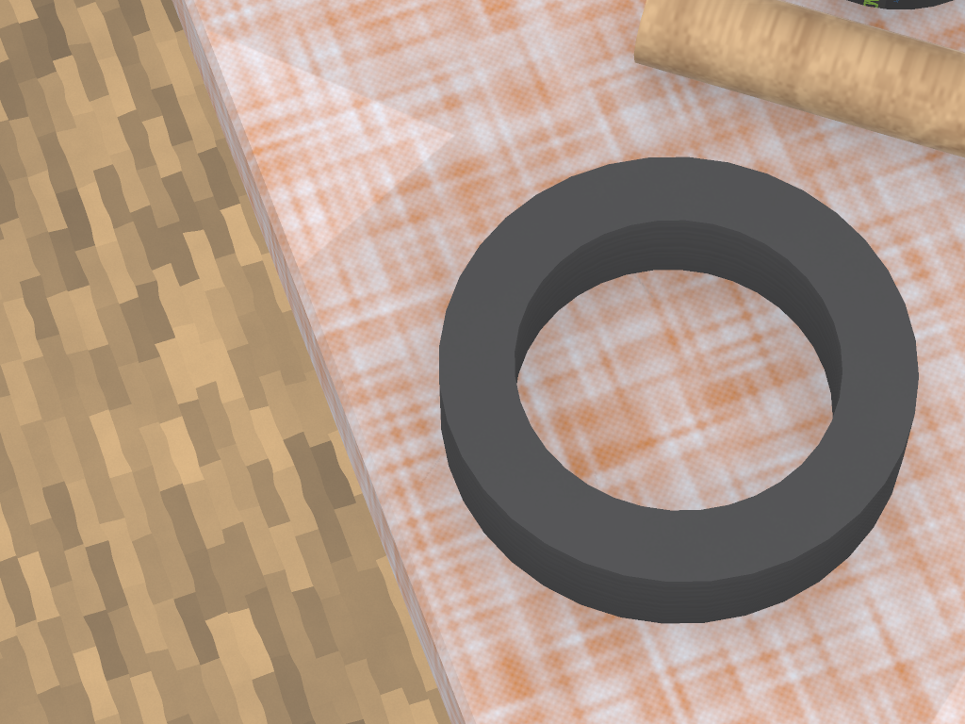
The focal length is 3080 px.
From the viewpoint of this photo, pixel (179, 624) is 145.5 centimeters away.
The distance between the lens and pixel (649, 126) is 77.2 centimeters.
The estimated depth of pixel (881, 332) from the camera is 71.7 centimeters.
The 3D distance between pixel (179, 624) and pixel (649, 126) comes to 73.1 centimeters.
